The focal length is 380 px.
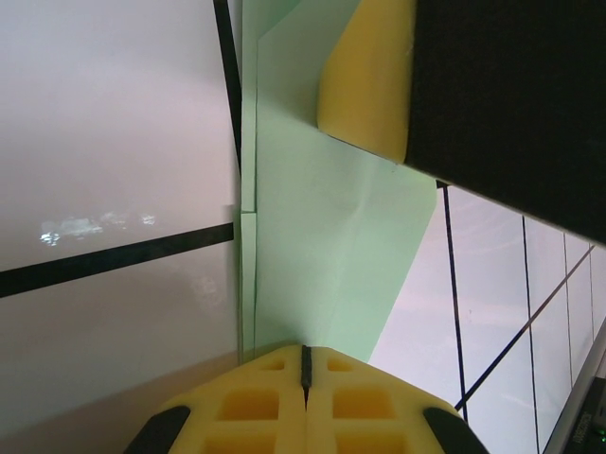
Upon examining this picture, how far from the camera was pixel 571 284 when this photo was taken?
0.32 metres

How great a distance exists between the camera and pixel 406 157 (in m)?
0.06

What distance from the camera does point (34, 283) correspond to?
6.1cm

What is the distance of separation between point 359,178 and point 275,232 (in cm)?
3.2

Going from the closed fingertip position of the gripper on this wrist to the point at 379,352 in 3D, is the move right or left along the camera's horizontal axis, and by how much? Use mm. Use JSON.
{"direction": "right", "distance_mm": 25}

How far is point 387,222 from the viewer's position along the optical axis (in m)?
0.13

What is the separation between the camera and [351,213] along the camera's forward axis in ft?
0.36

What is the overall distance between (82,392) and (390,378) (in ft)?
0.19

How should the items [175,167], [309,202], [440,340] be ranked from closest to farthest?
1. [175,167]
2. [309,202]
3. [440,340]

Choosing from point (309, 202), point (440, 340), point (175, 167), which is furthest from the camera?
point (440, 340)

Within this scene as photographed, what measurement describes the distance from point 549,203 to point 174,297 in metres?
0.07

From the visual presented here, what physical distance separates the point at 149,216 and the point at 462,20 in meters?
0.06

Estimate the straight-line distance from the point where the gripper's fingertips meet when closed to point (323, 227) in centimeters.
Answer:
3.6

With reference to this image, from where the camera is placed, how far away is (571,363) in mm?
319

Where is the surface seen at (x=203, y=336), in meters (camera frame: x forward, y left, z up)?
(0.082, 0.022, -0.024)

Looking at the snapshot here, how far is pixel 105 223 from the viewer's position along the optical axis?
68 millimetres

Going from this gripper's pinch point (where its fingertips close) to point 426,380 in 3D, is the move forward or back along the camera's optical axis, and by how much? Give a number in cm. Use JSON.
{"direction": "forward", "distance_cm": 5.5}

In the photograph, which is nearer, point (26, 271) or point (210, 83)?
point (26, 271)

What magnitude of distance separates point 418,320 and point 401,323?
0.01m

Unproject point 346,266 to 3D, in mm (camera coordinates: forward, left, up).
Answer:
(113, -13, -11)

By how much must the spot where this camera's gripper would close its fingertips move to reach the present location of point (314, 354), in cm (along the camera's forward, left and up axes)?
(-0.9, -0.2, 0.6)

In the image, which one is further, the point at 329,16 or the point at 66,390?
the point at 329,16

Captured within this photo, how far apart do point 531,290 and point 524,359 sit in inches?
1.74

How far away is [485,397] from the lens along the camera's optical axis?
0.620ft

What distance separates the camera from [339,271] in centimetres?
10.9

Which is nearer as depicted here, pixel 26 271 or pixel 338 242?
pixel 26 271

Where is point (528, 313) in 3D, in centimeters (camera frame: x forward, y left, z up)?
(23.9, -14.6, -5.4)
